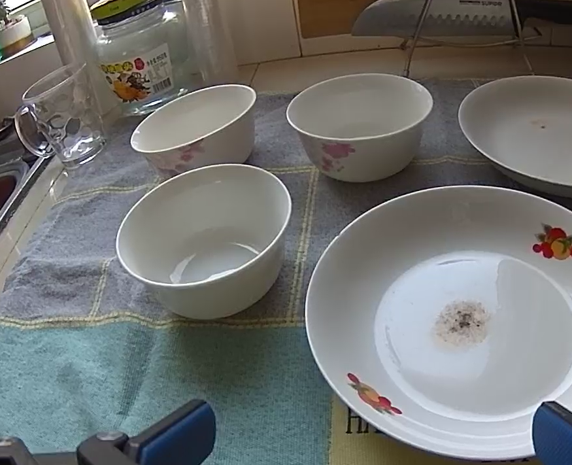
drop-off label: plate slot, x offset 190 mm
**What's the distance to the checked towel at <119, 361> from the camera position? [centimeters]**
28.8

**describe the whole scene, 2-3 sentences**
Three white bowls and two white plates or shallow dishes are laid out on a grey, teal and yellow cloth. A clear glass mug and a labelled glass jar stand at the back left, and a knife blade is visible near a wire rack at the back right. Dark blue gripper fingers show along the bottom edge.

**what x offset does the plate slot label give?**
The plate slot's x offset is 190 mm.

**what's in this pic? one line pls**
White bowls and plates sit on a cloth on a counter, with a glass mug and a glass jar behind them.

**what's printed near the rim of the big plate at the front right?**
Colourful fruit designs in red and orange with green leaves.

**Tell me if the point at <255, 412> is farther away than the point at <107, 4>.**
no

